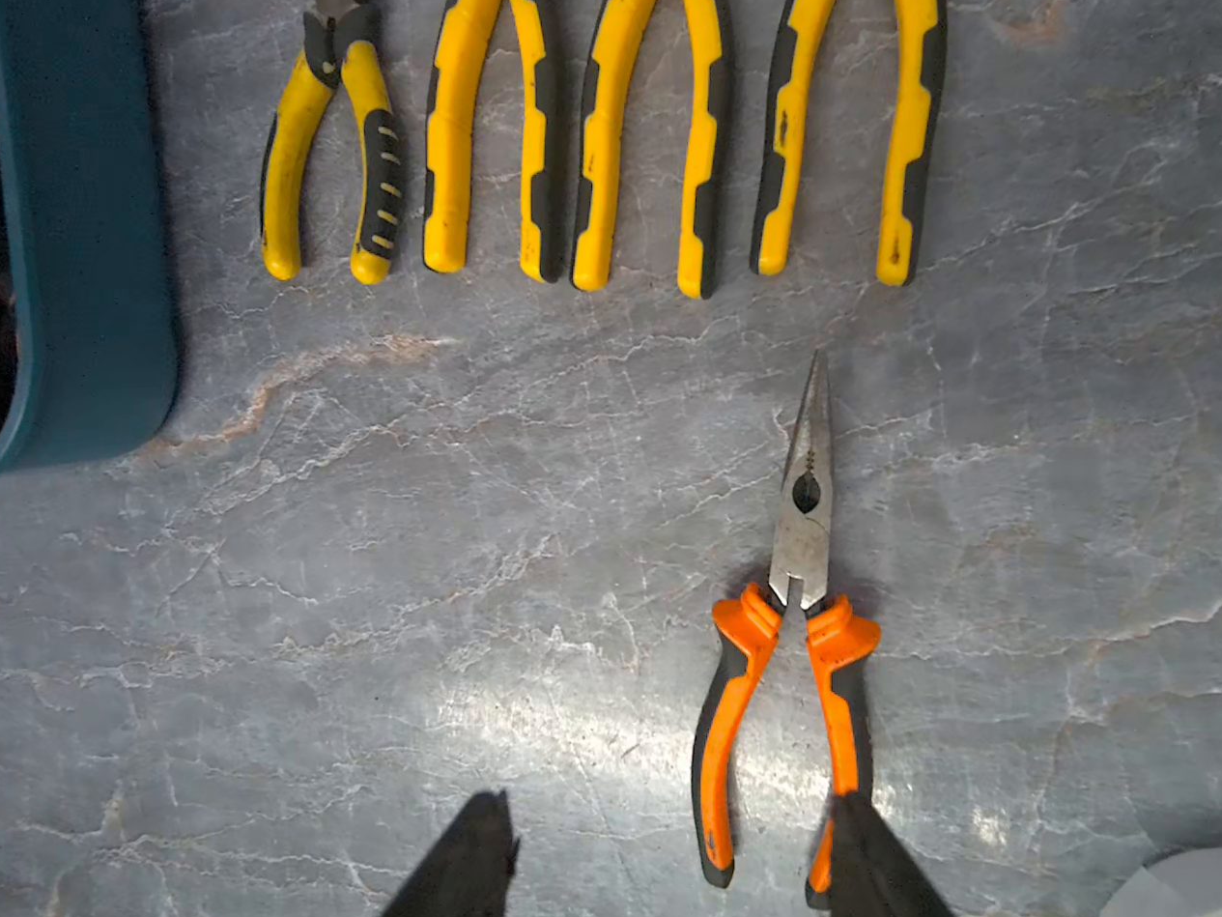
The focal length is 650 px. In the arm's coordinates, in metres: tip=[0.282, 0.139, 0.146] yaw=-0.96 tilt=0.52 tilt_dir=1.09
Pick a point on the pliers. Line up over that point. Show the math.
Pliers: at (748, 620)
Going straight down, the gripper lands at: (754, 635)
Error right in the picture ≈ -0.003 m
Error up in the picture ≈ 0.003 m
Picture right, in the arm's axes = (cos(yaw), sin(yaw)) = (cos(-0.96), sin(-0.96)) = (0.574, -0.819)
Picture up, in the arm's axes = (-sin(yaw), cos(yaw)) = (0.819, 0.574)
Move = error right · picture right + error up · picture up = -0.003 · (0.574, -0.819) + 0.003 · (0.819, 0.574) = (0.001, 0.004) m
Target = tip + move = (0.282, 0.139) + (0.001, 0.004) = (0.283, 0.143) m
Length of the move = √(0.001² + 0.004²) = 0.004 m
Lined up before moving (within 0.02 m)? 0.004 < 0.02, so yes
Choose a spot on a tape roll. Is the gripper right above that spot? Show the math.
Tape roll: at (1206, 899)
Going straight down, the gripper lands at: (754, 635)
Error right in the picture ≈ 0.123 m
Error up in the picture ≈ -0.060 m
Picture right, in the arm's axes = (cos(yaw), sin(yaw)) = (cos(-0.96), sin(-0.96)) = (0.574, -0.819)
Picture up, in the arm's axes = (-sin(yaw), cos(yaw)) = (0.819, 0.574)
Move = error right · picture right + error up · picture up = 0.123 · (0.574, -0.819) + (-0.060) · (0.819, 0.574) = (0.021, -0.135) m
Target = tip + move = (0.282, 0.139) + (0.021, -0.135) = (0.303, 0.004) m
Length of the move = √(0.021² + (-0.135)²) = 0.137 m
Lined up (within 0.02 m)? 0.137 ≥ 0.02, so no
